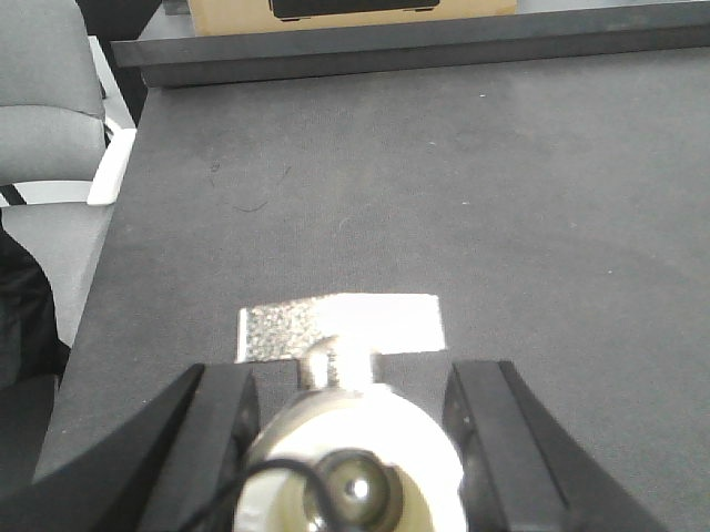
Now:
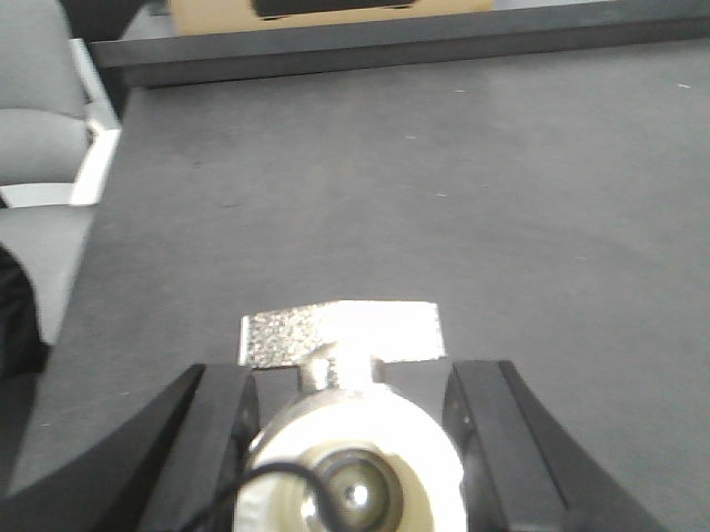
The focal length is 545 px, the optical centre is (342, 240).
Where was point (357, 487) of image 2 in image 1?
moved
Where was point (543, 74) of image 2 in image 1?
[568, 80]
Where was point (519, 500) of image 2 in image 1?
on the gripper
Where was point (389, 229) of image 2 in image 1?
[412, 238]
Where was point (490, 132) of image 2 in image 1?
[515, 138]
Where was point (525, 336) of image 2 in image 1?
[552, 351]
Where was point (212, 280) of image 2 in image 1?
[231, 287]
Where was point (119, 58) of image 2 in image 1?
[136, 57]
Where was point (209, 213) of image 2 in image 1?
[228, 217]
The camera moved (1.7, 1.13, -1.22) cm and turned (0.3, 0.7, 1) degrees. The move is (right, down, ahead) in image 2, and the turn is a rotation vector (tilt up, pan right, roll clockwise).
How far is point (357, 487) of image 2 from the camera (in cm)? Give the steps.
Same point in image 1: it moved, so can't triangulate
Depth: about 11.2 cm
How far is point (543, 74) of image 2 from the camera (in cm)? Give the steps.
Same point in image 1: (568, 80)
Lens distortion: small
With the camera's turn undone = (568, 80) rotated by (-0.3, -0.7, -1) degrees = (557, 80)
Disparity in x = 557 - 543 = 14 px
Pixels from centre = 557 - 342 = 215 px
Depth = (focal length * move right - pixels from centre * move ahead) / disparity = (545 * 1.7 - 215 * (-1.22)) / 14 = (926.5 - (-262.3)) / 14 = 1188.8 / 14 = 84.9 cm
